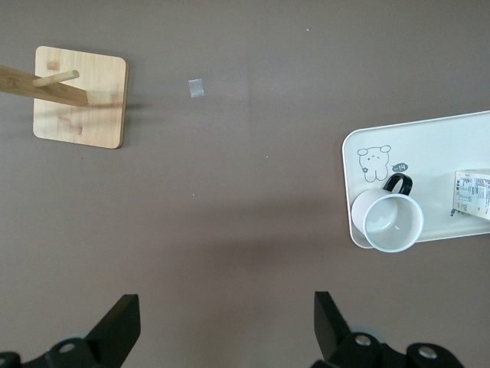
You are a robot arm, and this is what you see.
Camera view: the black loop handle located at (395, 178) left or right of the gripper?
Right
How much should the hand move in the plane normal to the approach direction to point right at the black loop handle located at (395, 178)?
Right by 26.6 cm; up by 4.7 cm
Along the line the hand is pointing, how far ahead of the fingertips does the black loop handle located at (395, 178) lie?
35.3 cm
